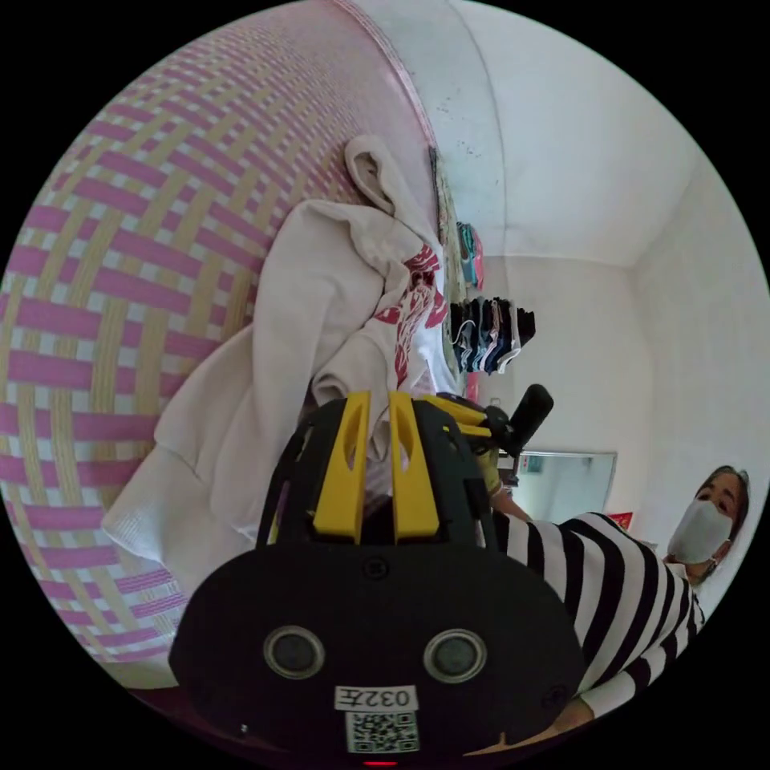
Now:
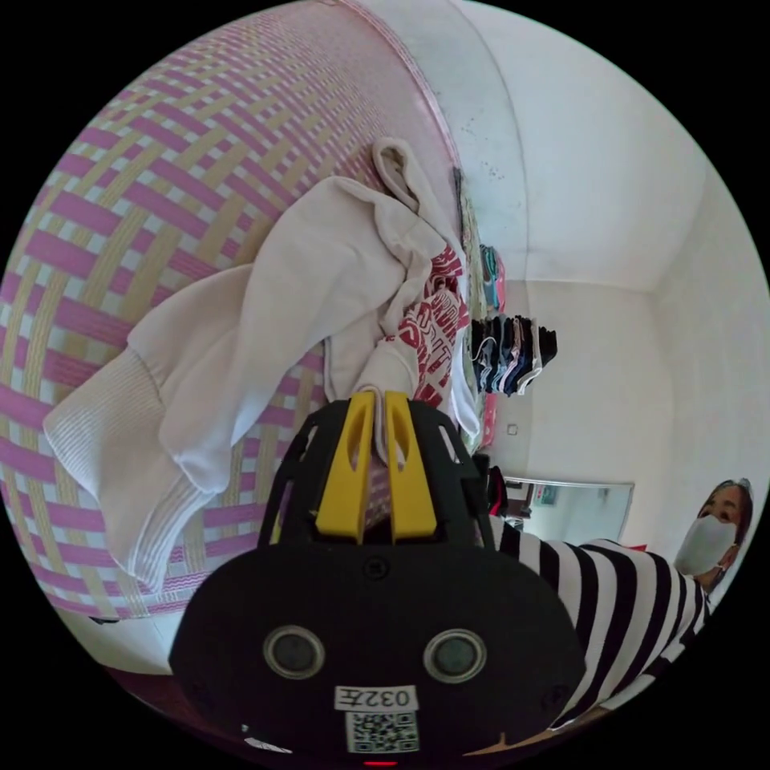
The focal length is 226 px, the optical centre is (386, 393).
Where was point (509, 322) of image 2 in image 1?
[488, 304]
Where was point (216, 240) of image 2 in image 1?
[202, 310]
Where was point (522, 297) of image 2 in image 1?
[501, 272]
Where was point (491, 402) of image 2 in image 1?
[472, 380]
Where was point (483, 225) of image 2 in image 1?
[459, 203]
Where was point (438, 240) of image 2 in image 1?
[414, 240]
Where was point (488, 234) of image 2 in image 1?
[464, 212]
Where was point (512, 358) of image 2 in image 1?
[492, 340]
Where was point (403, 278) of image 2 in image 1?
[382, 290]
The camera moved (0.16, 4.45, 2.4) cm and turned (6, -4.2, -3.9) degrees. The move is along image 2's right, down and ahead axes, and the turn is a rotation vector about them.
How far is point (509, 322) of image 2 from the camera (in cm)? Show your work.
In image 1: (488, 304)
Lens distortion: too large to triangulate
Depth by eye ≈ 88.5 cm
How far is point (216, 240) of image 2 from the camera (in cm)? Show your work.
In image 1: (202, 310)
Lens distortion: too large to triangulate
Depth by eye ≈ 9.0 cm
